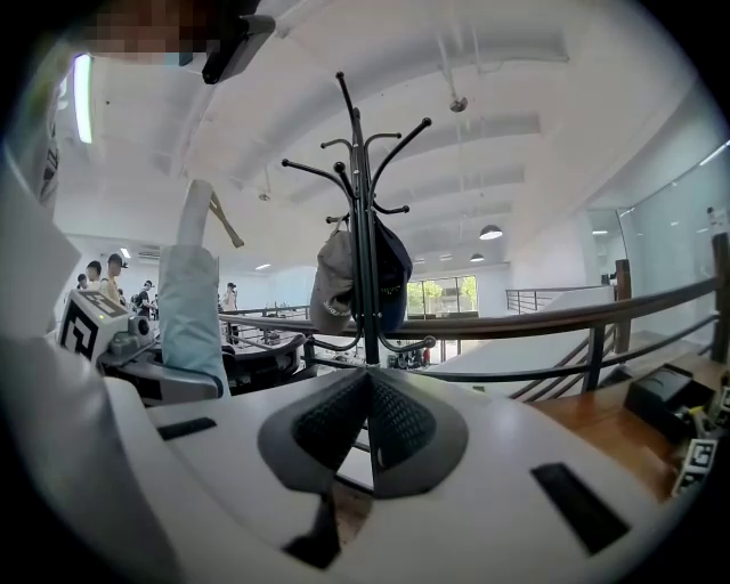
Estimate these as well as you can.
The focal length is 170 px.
Question: Could you estimate how far the coat stand at pixel (x=362, y=238) is from the camera?
A: 0.38 m
B: 0.82 m
Answer: A

Question: Work out how far the coat stand at pixel (x=362, y=238) is from the grey cap at pixel (x=334, y=285).
A: 0.12 m
B: 0.23 m
C: 0.07 m
Answer: A

Question: dist the surface at (x=333, y=188) to the surface at (x=472, y=189)?
A: 1.55 m
B: 3.18 m
Answer: B

Question: Which one is closer to the lens, the grey cap at pixel (x=334, y=285) or the surface at (x=472, y=189), in this image?
A: the surface at (x=472, y=189)
B: the grey cap at pixel (x=334, y=285)
Answer: B

Question: If you measured from the camera, would the surface at (x=383, y=444) or the surface at (x=484, y=201) be closer?
A: the surface at (x=484, y=201)
B: the surface at (x=383, y=444)
Answer: B

